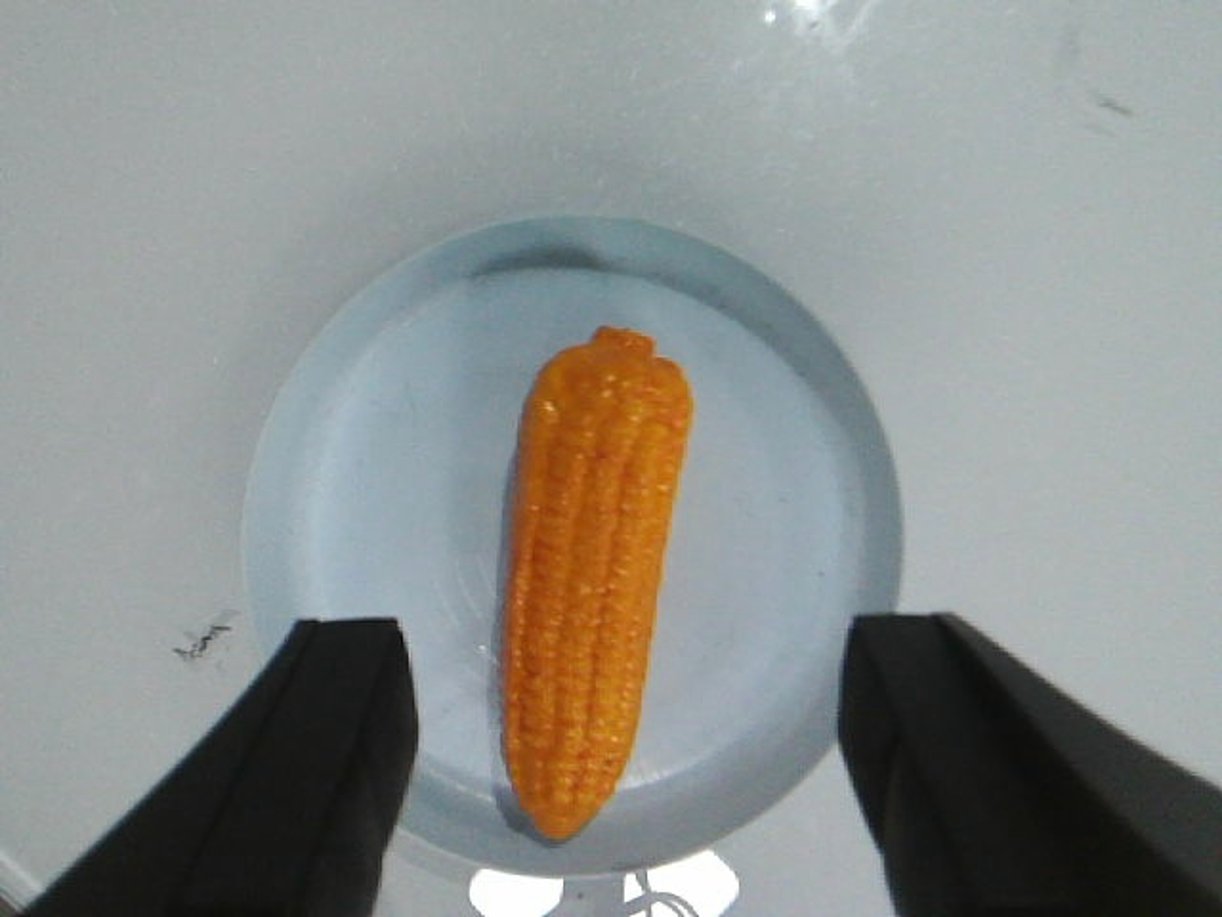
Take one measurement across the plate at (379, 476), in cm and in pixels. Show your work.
Physical size ≈ 19.1 cm
Opposite edges: (382, 277), (781, 795)
Size in the image = √((781 - 382)² + (795 - 277)²) = 654 px
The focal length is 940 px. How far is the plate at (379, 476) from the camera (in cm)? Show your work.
Depth = focal length · physical size / size in the image = 940 · 19.1 / 654 = 27.5 cm
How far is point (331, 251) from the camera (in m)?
0.277
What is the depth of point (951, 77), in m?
0.276
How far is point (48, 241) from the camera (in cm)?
27.7
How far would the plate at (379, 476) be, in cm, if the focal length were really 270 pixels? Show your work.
Depth = focal length · physical size / size in the image = 270 · 19.1 / 654 = 7.9 cm
